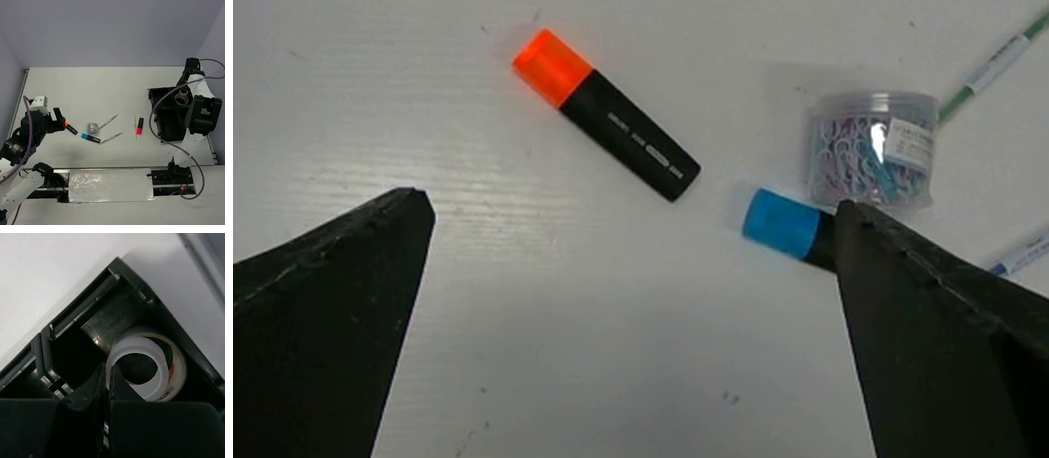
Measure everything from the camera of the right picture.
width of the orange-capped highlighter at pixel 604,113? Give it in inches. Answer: I'd say 1.1 in.
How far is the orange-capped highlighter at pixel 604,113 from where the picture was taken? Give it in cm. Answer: It's about 36.0 cm away.
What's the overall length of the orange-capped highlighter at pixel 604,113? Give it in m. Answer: 0.104 m, roughly.
